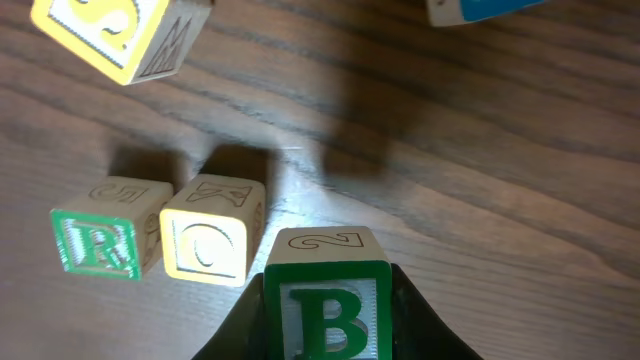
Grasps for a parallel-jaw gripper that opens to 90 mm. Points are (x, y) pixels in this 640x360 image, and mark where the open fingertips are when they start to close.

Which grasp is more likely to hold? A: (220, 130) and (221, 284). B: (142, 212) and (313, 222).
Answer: A

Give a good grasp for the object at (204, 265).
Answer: [[224, 131], [238, 285]]

